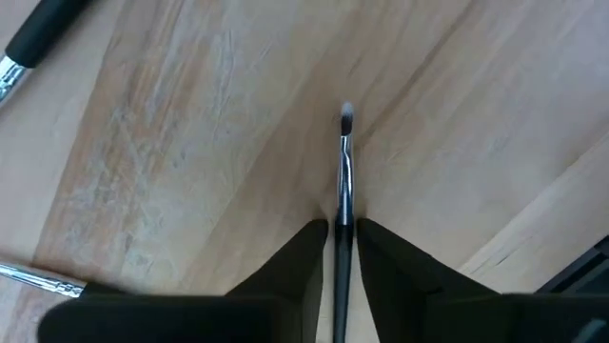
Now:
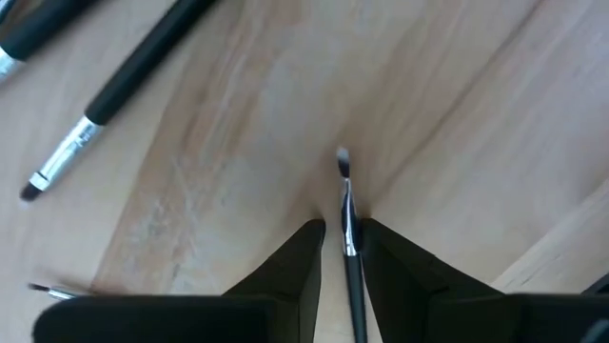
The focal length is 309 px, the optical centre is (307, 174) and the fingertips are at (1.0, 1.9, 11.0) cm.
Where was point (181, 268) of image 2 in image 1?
[133, 239]
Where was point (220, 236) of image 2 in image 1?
[175, 201]
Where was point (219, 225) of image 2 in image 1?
[173, 190]
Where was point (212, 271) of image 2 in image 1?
[169, 243]
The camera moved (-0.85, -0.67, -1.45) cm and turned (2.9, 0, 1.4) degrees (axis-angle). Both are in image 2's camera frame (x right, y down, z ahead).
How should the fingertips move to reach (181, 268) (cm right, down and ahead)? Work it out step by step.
Same point in image 1: (133, 239)
Lens distortion: small
Without the rotation = (133, 239) rotated by (-2.9, 0, -1.4) degrees = (133, 260)
Parallax in x = 133 - 181 = -48 px
Pixels from centre = 133 - 307 = -174 px
Depth = (focal length × move right - pixels from centre × move ahead) / parallax = (309 × (-0.85) - (-174) × (-1.45)) / (-48) = (-262.65 - 252.3) / (-48) = -514.95 / (-48) = 10.7 cm
Right of the camera = (x - centre x) × depth / focal length = (181 - 307) × 10.7 / 309 = -4.4 cm
Down from the camera = (y - centre y) × depth / focal length = (268 - 174) × 10.7 / 309 = 3.3 cm
From the fingertips = (right, down, depth) - fingertips = (-4.4, 3.3, 10.7) - (1.0, 1.9, 11.0) = (-5.4, 1.4, -0.3) cm
Between the fingers? no
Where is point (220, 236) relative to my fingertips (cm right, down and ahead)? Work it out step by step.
Same point in image 1: (175, 201)
Lens distortion: small
Without the rotation = (175, 201) rotated by (-2.9, 0, -1.4) degrees = (175, 220)
Parallax in x = 175 - 220 = -45 px
Pixels from centre = 175 - 307 = -132 px
Depth = (focal length × move right - pixels from centre × move ahead) / parallax = (309 × (-0.85) - (-132) × (-1.45)) / (-45) = (-262.65 - 191.4) / (-45) = -454.05 / (-45) = 10.1 cm
Right of the camera = (x - centre x) × depth / focal length = (220 - 307) × 10.1 / 309 = -2.8 cm
Down from the camera = (y - centre y) × depth / focal length = (236 - 174) × 10.1 / 309 = 2.0 cm
From the fingertips = (right, down, depth) - fingertips = (-2.8, 2.0, 10.1) - (1.0, 1.9, 11.0) = (-3.8, 0.1, -0.9) cm
Between the fingers? maybe
